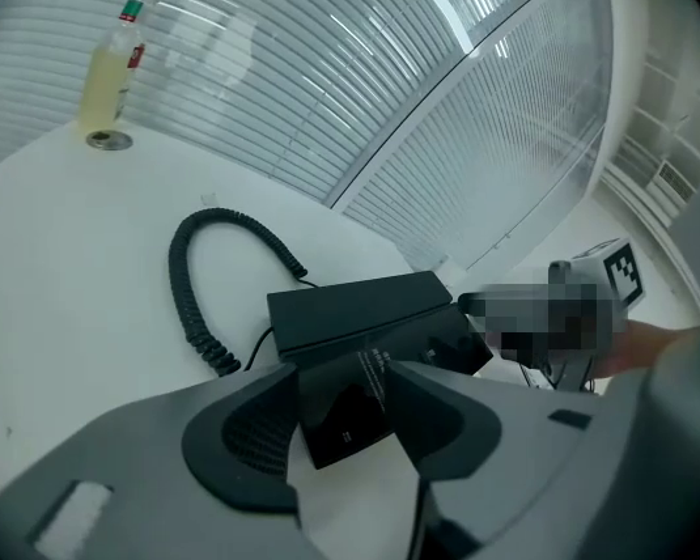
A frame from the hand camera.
Operator: Does the gap between the lens and the point at (x=244, y=332) exceed 8 cm?
Robot: Yes
Operator: Does the gap between the lens and the point at (x=224, y=361) exceed 8 cm?
Robot: Yes
Operator: Does the gap between the lens and the point at (x=296, y=293) exceed 8 cm?
Robot: Yes
